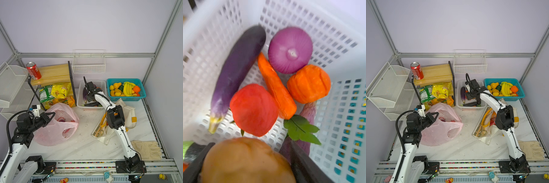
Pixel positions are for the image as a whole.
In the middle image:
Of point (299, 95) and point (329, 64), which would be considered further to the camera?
point (329, 64)

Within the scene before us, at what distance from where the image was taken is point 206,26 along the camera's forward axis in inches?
4.27

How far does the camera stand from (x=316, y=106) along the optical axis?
9.09 inches

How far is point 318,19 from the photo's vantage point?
0.180 m

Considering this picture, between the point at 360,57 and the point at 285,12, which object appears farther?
the point at 360,57

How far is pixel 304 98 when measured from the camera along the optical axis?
188 mm

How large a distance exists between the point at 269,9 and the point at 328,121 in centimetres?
21.0

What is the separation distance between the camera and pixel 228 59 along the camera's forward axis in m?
0.164

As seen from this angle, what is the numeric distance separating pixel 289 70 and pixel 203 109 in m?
0.168

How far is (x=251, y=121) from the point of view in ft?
0.422

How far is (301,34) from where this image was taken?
0.564 ft

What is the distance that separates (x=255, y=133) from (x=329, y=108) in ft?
0.480

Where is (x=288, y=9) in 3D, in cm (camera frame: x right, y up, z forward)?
(2.2, 12.7, 17.5)

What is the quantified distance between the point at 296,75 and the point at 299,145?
10.8 centimetres

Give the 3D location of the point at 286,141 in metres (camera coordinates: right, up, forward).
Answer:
(0.018, -0.083, 0.191)

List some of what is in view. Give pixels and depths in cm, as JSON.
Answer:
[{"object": "potato", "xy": [247, 163], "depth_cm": 6.2}]

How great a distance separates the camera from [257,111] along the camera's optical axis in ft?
0.427

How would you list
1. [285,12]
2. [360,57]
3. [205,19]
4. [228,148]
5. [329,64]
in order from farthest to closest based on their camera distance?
[329,64]
[360,57]
[285,12]
[205,19]
[228,148]
